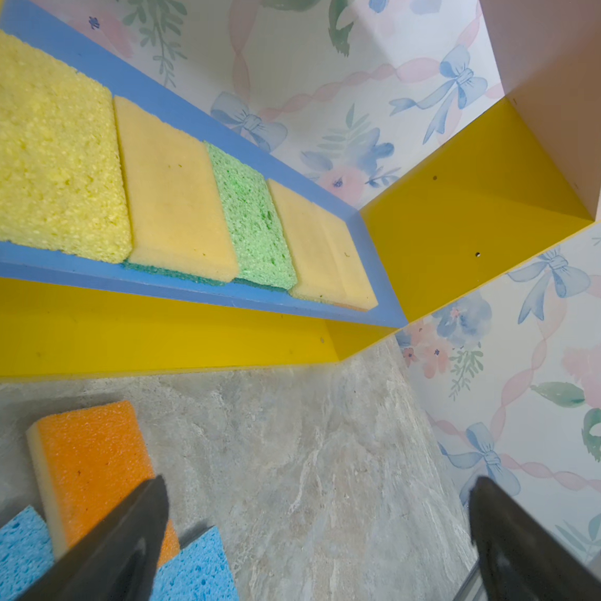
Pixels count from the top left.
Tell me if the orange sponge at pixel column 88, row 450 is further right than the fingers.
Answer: nope
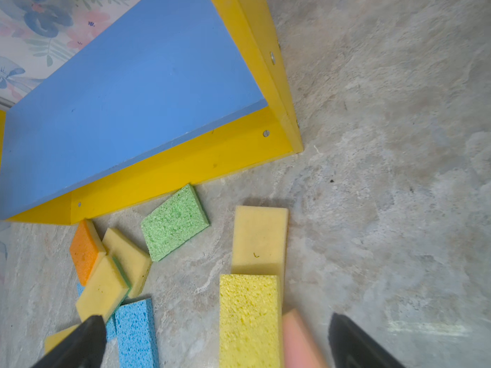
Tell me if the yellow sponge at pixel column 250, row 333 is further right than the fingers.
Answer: yep
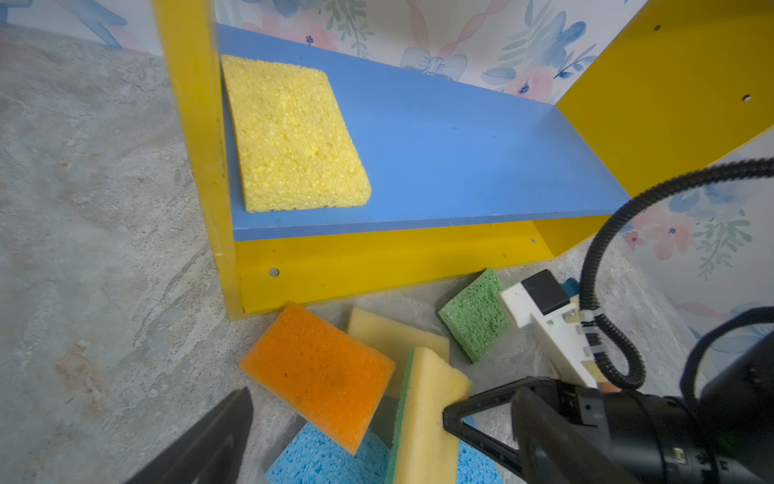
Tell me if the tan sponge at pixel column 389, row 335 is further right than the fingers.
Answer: yep
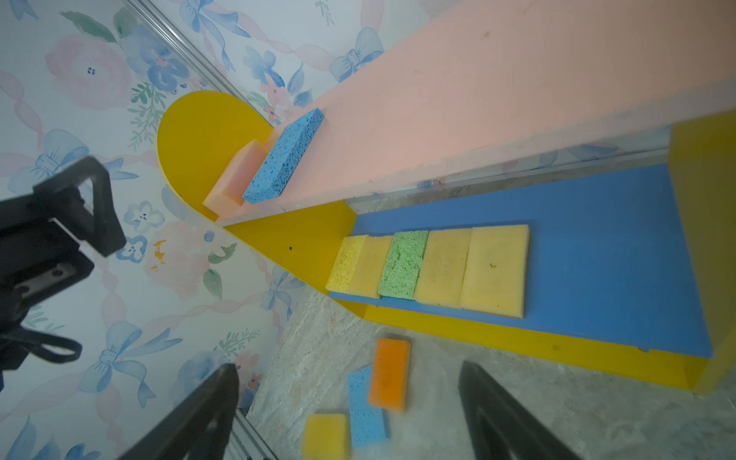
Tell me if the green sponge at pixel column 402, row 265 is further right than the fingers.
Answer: yep
